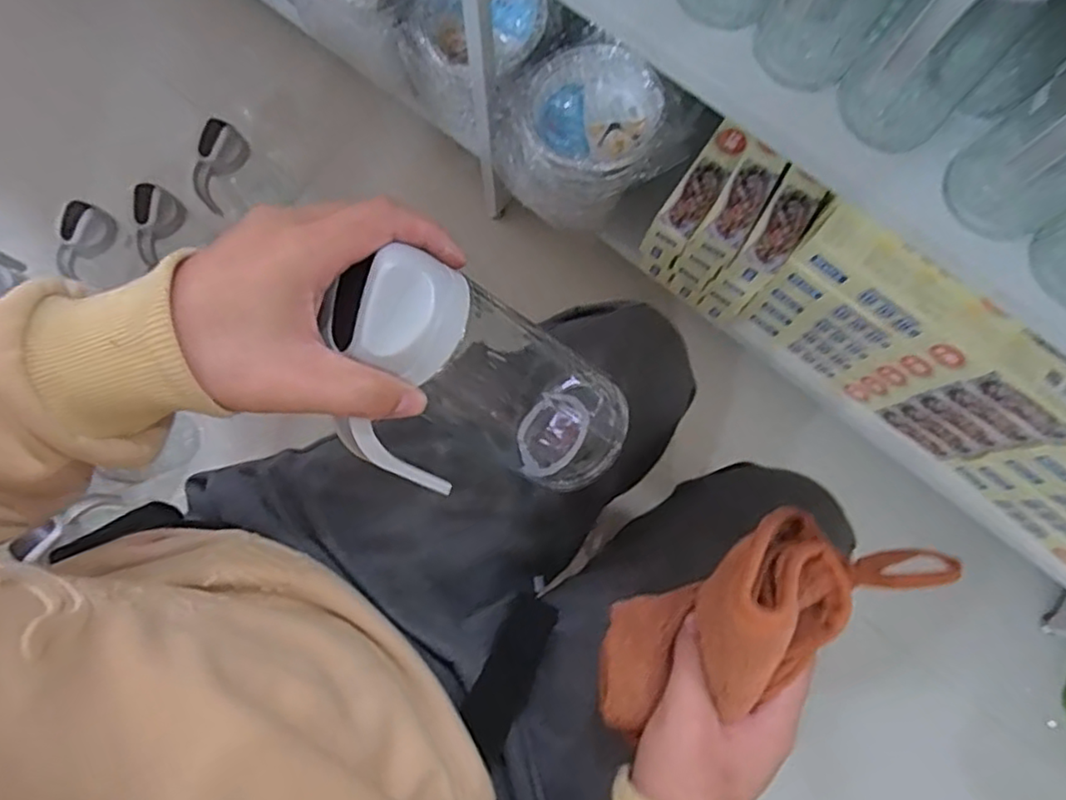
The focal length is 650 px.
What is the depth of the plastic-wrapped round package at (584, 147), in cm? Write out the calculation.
Opposite edges: (510, 192), (657, 73)
Real size: about 21.8 cm
Apparent size = sqrt((657 - 510)^2 + (192 - 73)^2) = 189 px
Distance from the camera = focal length * real size / apparent size = 650 * 21.8 / 189 = 75.0 cm
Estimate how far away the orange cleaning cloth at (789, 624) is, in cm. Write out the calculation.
Opposite edges: (624, 733), (935, 550)
Real size: about 16.9 cm
Apparent size = sqrt((935 - 624)^2 + (733 - 550)^2) = 361 px
Distance from the camera = focal length * real size / apparent size = 650 * 16.9 / 361 = 30.4 cm
